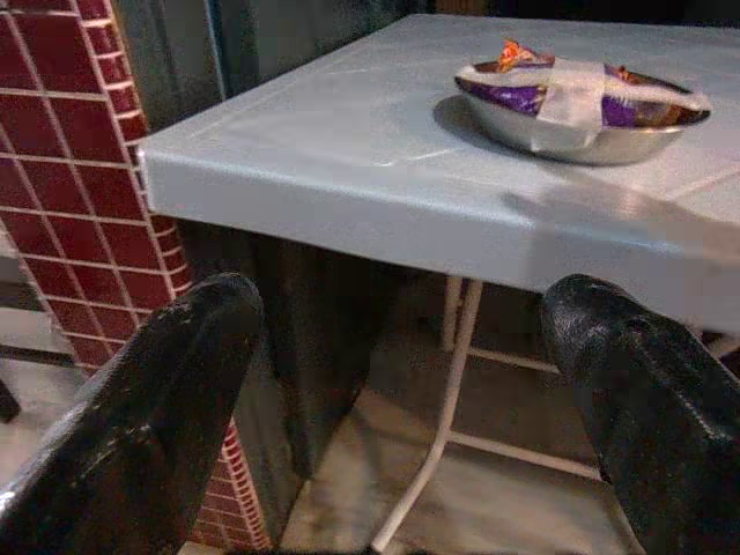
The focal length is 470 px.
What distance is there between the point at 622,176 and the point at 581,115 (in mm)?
45

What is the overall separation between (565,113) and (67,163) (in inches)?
13.95

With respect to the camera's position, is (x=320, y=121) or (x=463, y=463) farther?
(x=463, y=463)

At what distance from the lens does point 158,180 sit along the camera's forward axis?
0.981 feet

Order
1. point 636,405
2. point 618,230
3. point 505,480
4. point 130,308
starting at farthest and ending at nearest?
1. point 505,480
2. point 130,308
3. point 618,230
4. point 636,405

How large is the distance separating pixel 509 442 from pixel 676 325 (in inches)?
37.91

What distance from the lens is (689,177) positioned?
28.5 centimetres

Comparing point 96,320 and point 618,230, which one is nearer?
point 618,230

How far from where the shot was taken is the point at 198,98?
0.397m

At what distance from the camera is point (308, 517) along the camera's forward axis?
848 mm

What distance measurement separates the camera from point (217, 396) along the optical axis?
7.8cm

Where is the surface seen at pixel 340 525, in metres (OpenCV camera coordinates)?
(-0.058, 0.438, 0.838)

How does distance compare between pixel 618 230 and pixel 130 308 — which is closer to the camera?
pixel 618 230

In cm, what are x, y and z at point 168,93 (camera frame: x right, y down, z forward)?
(-15.9, -14.5, 36.6)

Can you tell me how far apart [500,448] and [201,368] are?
2.825 ft

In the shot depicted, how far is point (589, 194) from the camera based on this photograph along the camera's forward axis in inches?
10.41

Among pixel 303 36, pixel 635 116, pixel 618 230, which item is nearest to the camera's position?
pixel 618 230

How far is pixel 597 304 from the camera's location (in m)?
0.086

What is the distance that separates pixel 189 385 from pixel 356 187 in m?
0.208

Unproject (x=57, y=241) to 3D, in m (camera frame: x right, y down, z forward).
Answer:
(-0.271, -0.033, 0.405)

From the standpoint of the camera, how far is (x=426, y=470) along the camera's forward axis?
2.640ft

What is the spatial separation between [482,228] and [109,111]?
26.7cm

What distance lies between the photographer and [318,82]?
41.9 cm
